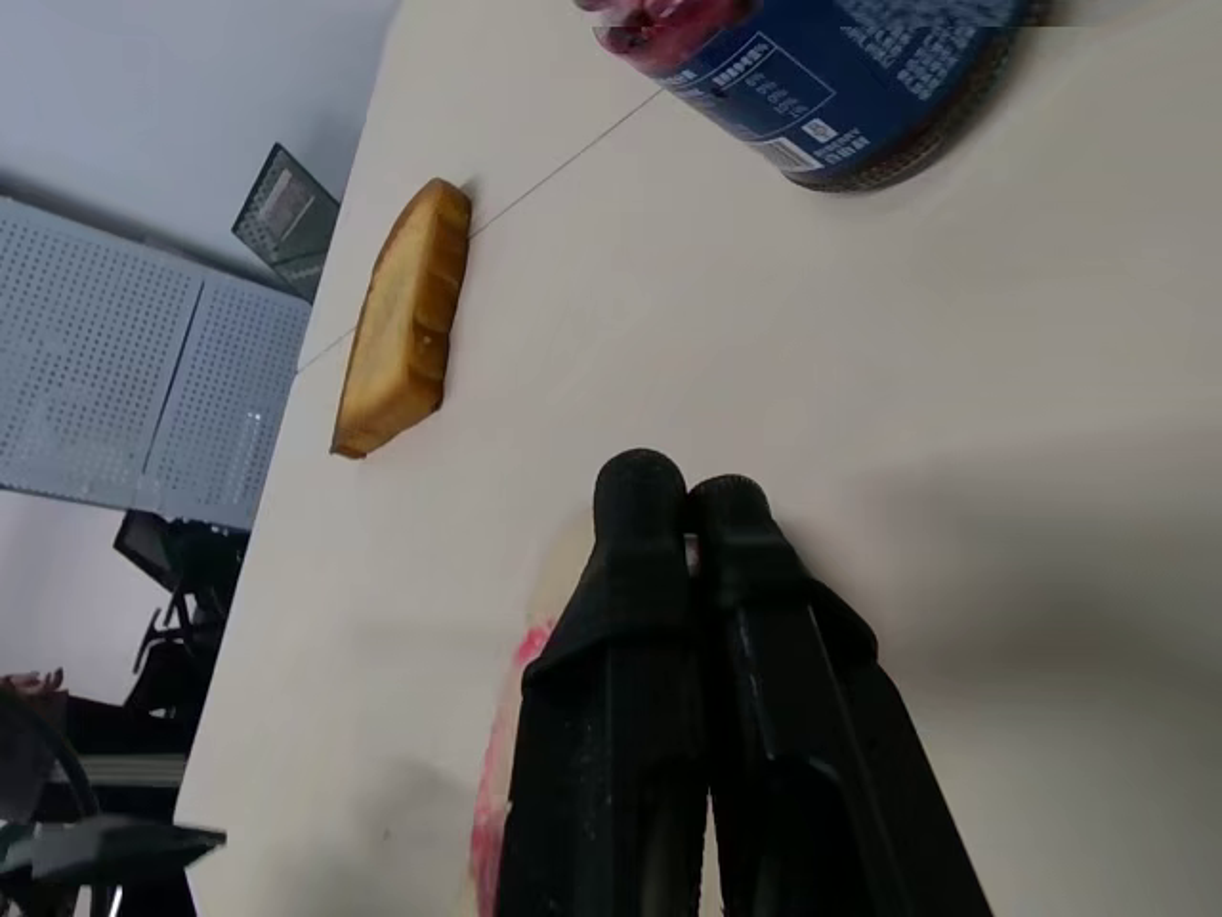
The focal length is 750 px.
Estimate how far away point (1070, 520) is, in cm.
11.0
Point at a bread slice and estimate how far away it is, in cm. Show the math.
Position in the image: (401, 348)
Endpoints: (381, 444), (437, 181)
Apparent size = √((437 − 381)² + (444 − 181)²) = 269 px
Actual size ≈ 13.9 cm
Distance = focal length × actual size ÷ apparent size = 750 × 13.9 ÷ 269 = 38.8 cm
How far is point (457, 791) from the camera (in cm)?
23.9
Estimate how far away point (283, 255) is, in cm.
115.6
